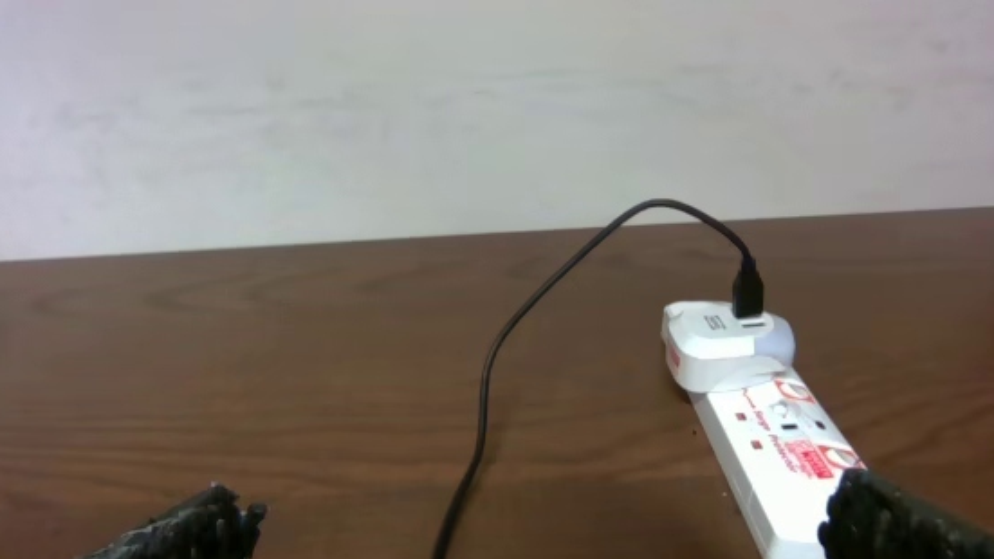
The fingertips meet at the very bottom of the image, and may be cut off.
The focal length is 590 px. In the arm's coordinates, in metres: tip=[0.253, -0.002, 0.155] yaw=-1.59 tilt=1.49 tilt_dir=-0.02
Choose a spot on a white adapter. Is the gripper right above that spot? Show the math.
White adapter: pixel (715, 338)
Where the gripper would land: below the picture
Error right in the picture ≈ 0.105 m
Error up in the picture ≈ 0.220 m
Picture right, in the arm's axes = (cos(yaw), sin(yaw)) = (cos(-1.59), sin(-1.59)) = (-0.019, -1.000)
Picture up, in the arm's axes = (-sin(yaw), cos(yaw)) = (1.000, -0.019)
Move = error right · picture right + error up · picture up = 0.105 · (-0.019, -1.000) + 0.220 · (1.000, -0.019) = (0.218, -0.109) m
Target = tip + move = (0.253, -0.002) + (0.218, -0.109) = (0.471, -0.111) m
Length of the move = √(0.218² + (-0.109)²) = 0.244 m
Lined up (within 0.02 m)? 0.244 ≥ 0.02, so no
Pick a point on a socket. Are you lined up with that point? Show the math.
Socket: pixel (782, 449)
Where the gripper would land: below the picture
Error right in the picture ≈ 0.125 m
Error up in the picture ≈ 0.159 m
Picture right, in the arm's axes = (cos(yaw), sin(yaw)) = (cos(-1.59), sin(-1.59)) = (-0.019, -1.000)
Picture up, in the arm's axes = (-sin(yaw), cos(yaw)) = (1.000, -0.019)
Move = error right · picture right + error up · picture up = 0.125 · (-0.019, -1.000) + 0.159 · (1.000, -0.019) = (0.157, -0.128) m
Target = tip + move = (0.253, -0.002) + (0.157, -0.128) = (0.410, -0.130) m
Length of the move = √(0.157² + (-0.128)²) = 0.203 m
Lined up (within 0.02 m)? 0.203 ≥ 0.02, so no
